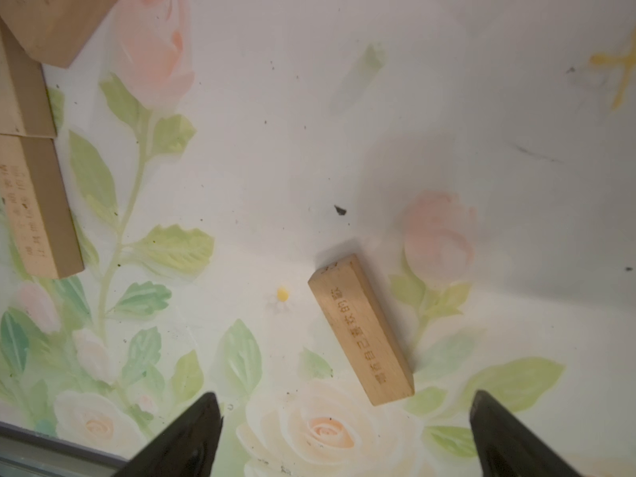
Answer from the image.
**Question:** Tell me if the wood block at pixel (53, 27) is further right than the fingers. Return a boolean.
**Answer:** False

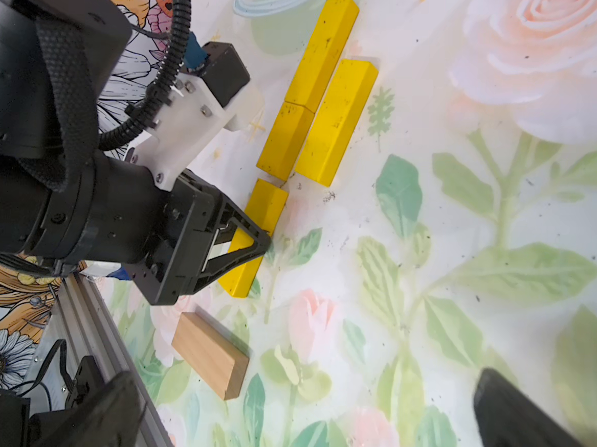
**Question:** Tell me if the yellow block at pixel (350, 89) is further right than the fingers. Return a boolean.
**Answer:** True

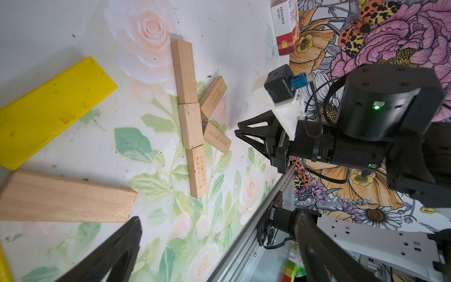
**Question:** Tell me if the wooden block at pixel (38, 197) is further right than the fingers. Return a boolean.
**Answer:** False

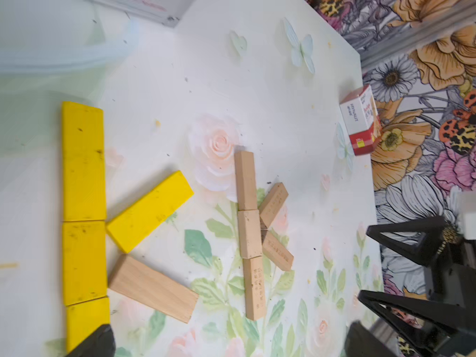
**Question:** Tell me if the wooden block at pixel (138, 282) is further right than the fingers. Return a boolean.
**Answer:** False

